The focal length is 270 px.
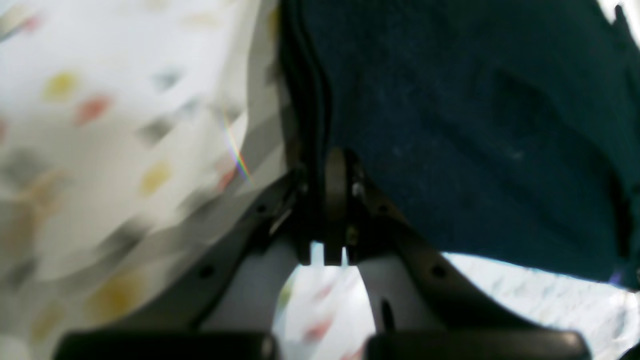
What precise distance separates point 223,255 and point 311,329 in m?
0.071

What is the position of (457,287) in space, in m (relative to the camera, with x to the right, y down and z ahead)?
(0.030, 0.023, 0.061)

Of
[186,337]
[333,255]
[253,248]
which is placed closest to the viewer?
[186,337]

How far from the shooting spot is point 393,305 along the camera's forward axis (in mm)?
74

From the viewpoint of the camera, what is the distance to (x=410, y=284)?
2.50 inches

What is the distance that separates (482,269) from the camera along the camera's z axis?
0.501ft

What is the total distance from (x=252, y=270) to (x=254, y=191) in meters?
0.048

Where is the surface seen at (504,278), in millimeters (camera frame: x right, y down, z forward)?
(105, 56, 158)

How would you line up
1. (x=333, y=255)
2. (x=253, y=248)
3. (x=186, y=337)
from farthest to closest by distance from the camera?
(x=333, y=255), (x=253, y=248), (x=186, y=337)

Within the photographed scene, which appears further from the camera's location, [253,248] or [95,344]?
[253,248]

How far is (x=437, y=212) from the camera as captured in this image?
0.141 meters

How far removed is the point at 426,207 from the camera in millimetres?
139

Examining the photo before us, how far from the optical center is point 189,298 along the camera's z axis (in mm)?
57

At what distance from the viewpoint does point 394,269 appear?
72mm

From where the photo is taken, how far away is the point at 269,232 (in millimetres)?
81

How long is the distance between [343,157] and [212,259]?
0.059 meters

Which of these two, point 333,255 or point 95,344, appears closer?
point 95,344

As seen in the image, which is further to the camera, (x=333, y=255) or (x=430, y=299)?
(x=333, y=255)

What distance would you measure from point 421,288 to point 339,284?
0.224 feet

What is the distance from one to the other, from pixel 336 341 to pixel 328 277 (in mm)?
32

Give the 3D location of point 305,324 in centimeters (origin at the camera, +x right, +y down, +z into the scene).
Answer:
(-0.9, 6.2, 11.8)

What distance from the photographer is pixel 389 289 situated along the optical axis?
77 millimetres

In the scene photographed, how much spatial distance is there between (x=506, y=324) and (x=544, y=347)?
12mm
